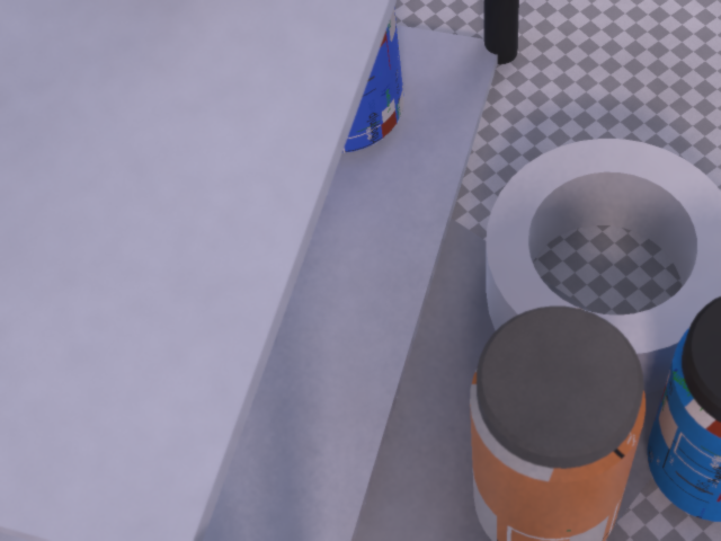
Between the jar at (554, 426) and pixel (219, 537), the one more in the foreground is the jar at (554, 426).
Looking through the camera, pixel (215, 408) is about 33 centimeters away.
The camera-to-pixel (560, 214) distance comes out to 59 centimeters.
